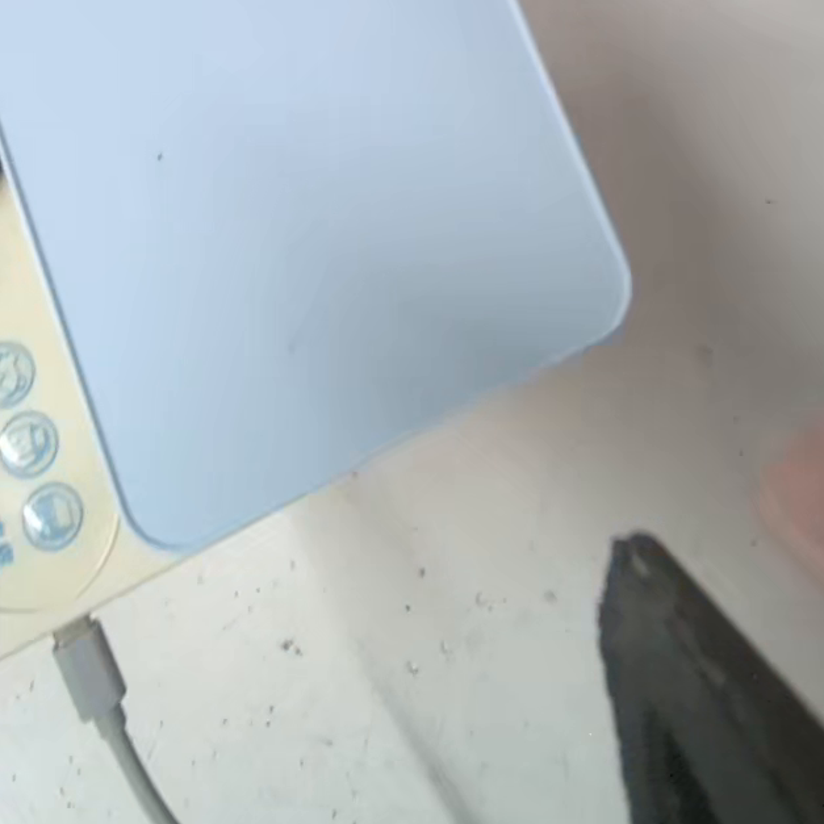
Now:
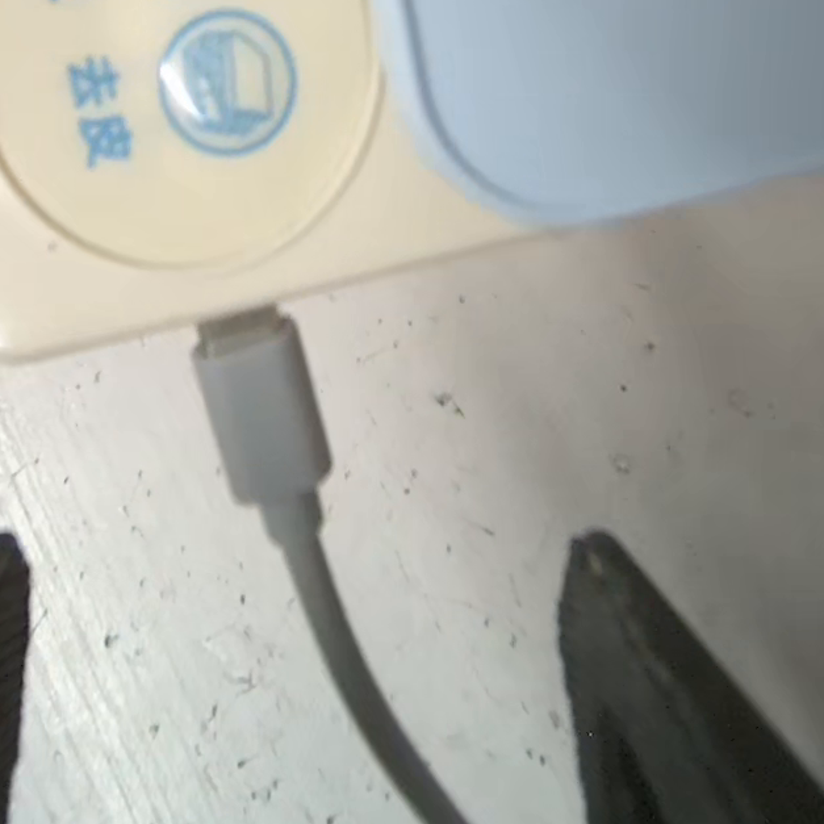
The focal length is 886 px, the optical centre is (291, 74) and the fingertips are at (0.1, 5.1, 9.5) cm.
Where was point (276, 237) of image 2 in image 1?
[82, 583]
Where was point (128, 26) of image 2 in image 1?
[6, 501]
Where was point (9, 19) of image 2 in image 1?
out of view
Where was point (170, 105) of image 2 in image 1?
[28, 533]
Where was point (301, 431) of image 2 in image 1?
[108, 674]
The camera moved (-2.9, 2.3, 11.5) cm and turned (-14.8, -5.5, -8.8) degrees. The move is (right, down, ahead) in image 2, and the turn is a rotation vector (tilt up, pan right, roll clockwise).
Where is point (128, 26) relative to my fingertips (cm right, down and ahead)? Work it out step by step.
In image 1: (6, 501)
Lens distortion: small, but non-square pixels can throw off triangulation
Depth by eye ~ 8.6 cm
Right of the camera = (x - centre x) * depth / focal length = (128 - 291) * 8.6 / 886 = -1.6 cm
Down from the camera = (y - centre y) * depth / focal length = (26 - 74) * 8.6 / 886 = -0.5 cm
Offset = (right, down, depth) - fingertips = (-1.6, -0.5, 8.6) - (0.1, 5.1, 9.5) = (-1.7, -5.6, -0.9) cm
Between the fingers? no
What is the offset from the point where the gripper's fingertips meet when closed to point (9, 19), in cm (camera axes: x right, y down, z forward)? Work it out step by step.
In image 1: out of view, so can't triangulate
Depth by eye ~ 8.5 cm
Right of the camera = (x - centre x) * depth / focal length = (9 - 291) * 8.5 / 886 = -2.7 cm
Down from the camera = (y - centre y) * depth / focal length = (19 - 74) * 8.5 / 886 = -0.5 cm
Offset = (right, down, depth) - fingertips = (-2.7, -0.5, 8.5) - (0.1, 5.1, 9.5) = (-2.8, -5.6, -1.0) cm
Between the fingers? no
